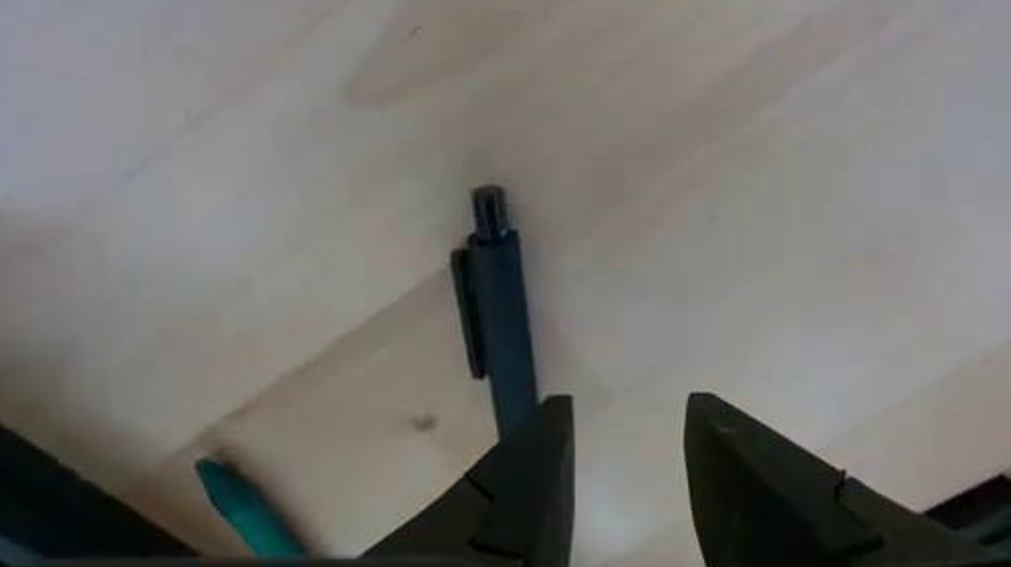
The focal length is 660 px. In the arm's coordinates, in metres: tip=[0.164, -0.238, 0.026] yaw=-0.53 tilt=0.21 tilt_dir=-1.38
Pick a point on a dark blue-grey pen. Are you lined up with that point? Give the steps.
Dark blue-grey pen: at (495, 309)
Where the gripper would land: (587, 320)
Offset right in the picture ≈ -0.019 m
Offset up in the picture ≈ 0.006 m
Picture right, in the arm's axes = (cos(yaw), sin(yaw)) = (cos(-0.53), sin(-0.53)) = (0.863, -0.506)
Picture up, in the arm's axes = (-sin(yaw), cos(yaw)) = (0.506, 0.863)
Move = offset right · picture right + offset up · picture up = -0.019 · (0.863, -0.506) + 0.006 · (0.506, 0.863) = (-0.013, 0.015) m
Target = tip + move = (0.164, -0.238) + (-0.013, 0.015) = (0.151, -0.223) m
Length of the move = √((-0.013)² + 0.015²) = 0.01985 m
Lined up (within 0.02 m)? 0.01985 < 0.02, so yes
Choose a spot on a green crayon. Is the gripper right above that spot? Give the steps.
Green crayon: at (247, 511)
Where the gripper would land: (587, 320)
Offset right in the picture ≈ -0.081 m
Offset up in the picture ≈ -0.044 m
Picture right, in the arm's axes = (cos(yaw), sin(yaw)) = (cos(-0.53), sin(-0.53)) = (0.863, -0.506)
Picture up, in the arm's axes = (-sin(yaw), cos(yaw)) = (0.506, 0.863)
Move = offset right · picture right + offset up · picture up = -0.081 · (0.863, -0.506) + (-0.044) · (0.506, 0.863) = (-0.092, 0.003) m
Target = tip + move = (0.164, -0.238) + (-0.092, 0.003) = (0.072, -0.235) m
Length of the move = √((-0.092)² + 0.003²) = 0.092 m
Lined up (within 0.02 m)? 0.092 ≥ 0.02, so no
